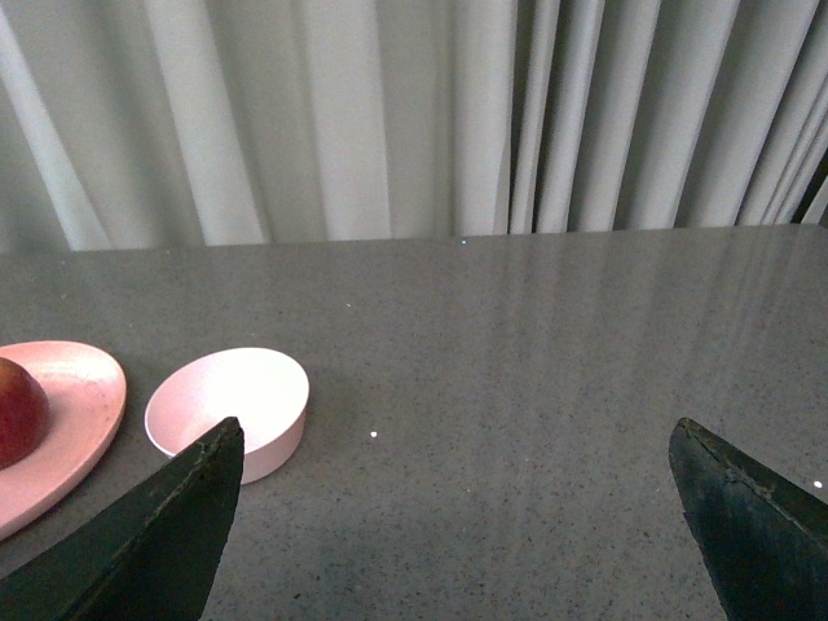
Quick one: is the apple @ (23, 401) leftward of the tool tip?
Yes
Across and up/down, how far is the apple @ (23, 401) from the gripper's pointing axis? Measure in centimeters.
Left by 29.8 centimeters and down by 17.4 centimeters
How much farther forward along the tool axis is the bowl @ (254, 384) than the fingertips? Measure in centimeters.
27.3 centimeters
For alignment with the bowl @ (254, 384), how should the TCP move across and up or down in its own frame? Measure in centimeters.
Left by 14.5 centimeters and down by 19.9 centimeters
